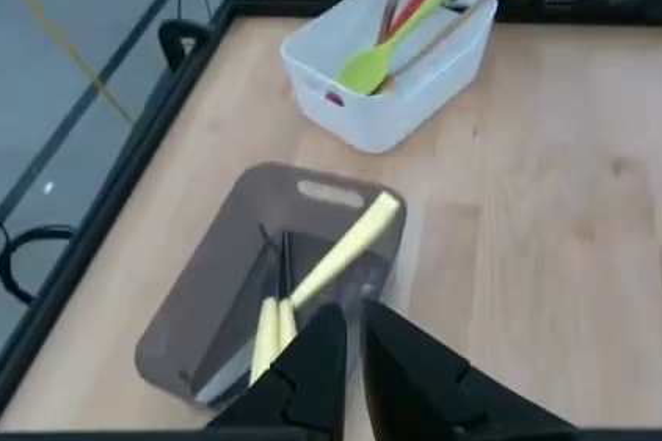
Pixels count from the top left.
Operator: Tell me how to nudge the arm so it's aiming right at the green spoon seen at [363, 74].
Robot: 5.2 centimetres to the right / 2.9 centimetres up
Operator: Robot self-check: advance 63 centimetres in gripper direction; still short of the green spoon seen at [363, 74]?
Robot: no
